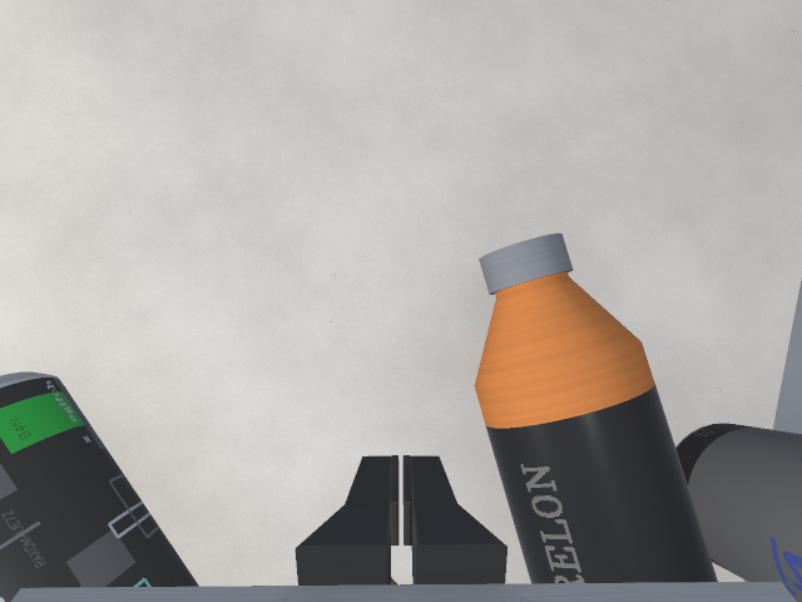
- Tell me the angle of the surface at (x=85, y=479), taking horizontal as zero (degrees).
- 71 degrees
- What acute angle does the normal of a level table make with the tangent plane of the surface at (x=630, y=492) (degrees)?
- 88 degrees
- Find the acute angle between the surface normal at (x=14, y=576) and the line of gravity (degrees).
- 31 degrees
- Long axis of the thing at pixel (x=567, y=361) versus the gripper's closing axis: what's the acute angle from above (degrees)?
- 75 degrees
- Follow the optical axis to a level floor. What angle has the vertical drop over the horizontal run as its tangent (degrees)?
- 82 degrees
